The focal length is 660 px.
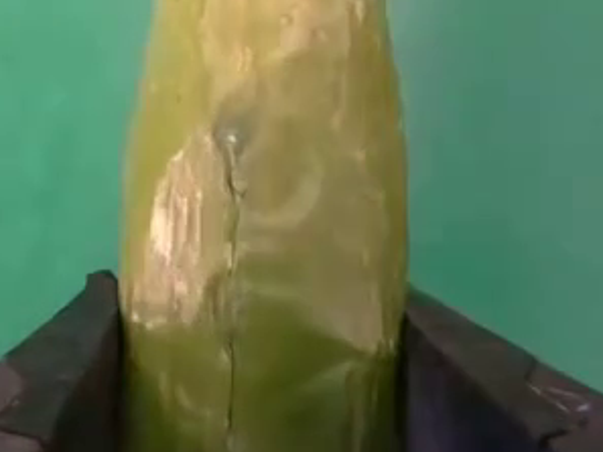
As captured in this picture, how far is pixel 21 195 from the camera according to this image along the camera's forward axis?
174 millimetres

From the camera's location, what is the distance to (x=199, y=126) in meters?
0.084

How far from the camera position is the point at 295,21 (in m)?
0.086

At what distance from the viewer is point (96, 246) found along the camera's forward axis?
0.175m

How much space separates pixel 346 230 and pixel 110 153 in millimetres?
108

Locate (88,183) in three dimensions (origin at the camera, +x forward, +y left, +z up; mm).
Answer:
(175, 59, 12)

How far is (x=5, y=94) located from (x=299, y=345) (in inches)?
5.21

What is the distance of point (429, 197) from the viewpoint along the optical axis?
0.595 feet

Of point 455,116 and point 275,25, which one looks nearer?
point 275,25

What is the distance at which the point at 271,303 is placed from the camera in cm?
8.2

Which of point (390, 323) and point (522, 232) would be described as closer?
point (390, 323)

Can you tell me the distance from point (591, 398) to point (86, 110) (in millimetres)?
143

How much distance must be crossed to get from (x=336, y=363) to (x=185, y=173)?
0.100ft

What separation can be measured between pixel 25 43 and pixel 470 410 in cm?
15.4

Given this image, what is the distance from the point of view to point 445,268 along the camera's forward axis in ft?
0.595

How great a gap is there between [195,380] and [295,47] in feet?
0.146

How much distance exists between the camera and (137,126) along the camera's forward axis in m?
0.093

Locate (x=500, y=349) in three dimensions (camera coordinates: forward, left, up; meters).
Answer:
(0.084, -0.023, -0.015)

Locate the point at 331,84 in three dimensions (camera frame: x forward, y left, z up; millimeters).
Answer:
(86, -4, 18)

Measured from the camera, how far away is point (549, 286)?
7.17 inches

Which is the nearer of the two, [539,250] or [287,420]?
[287,420]
